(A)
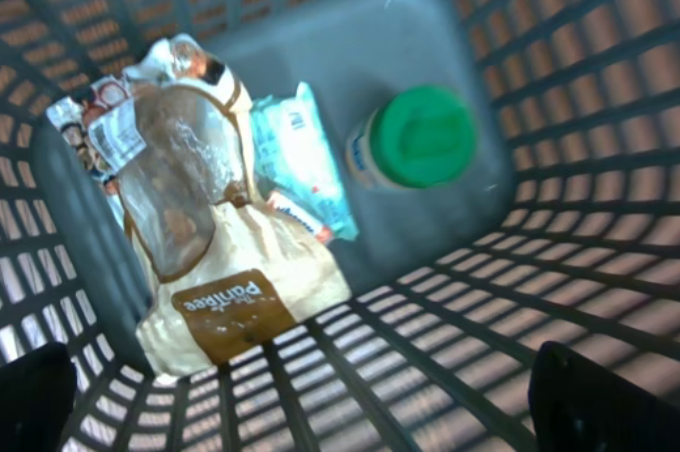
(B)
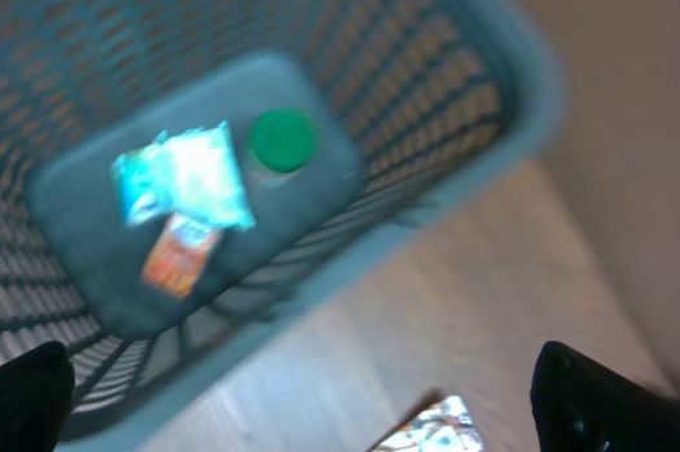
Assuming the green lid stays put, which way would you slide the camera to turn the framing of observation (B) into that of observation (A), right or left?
left
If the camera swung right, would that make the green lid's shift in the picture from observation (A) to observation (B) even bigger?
yes
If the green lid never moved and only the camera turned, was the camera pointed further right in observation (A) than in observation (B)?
no
